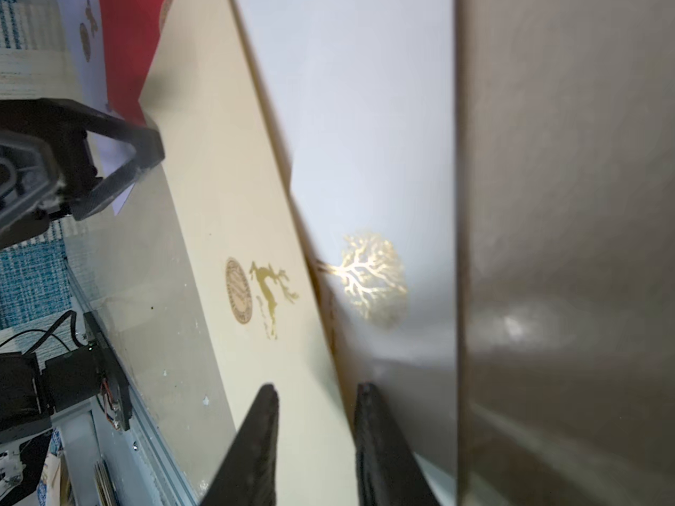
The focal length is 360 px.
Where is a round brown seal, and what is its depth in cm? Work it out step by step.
Position in the image: (241, 300)
Endpoints: (232, 258), (245, 323)
Span in the image = √((245 - 232)² + (323 - 258)²) = 66 px
True span ≈ 2.7 cm
Depth = focal length · true span / span in the image = 360 · 2.7 / 66 = 14.7 cm
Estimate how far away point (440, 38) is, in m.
0.068
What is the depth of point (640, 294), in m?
0.054
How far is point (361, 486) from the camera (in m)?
0.089
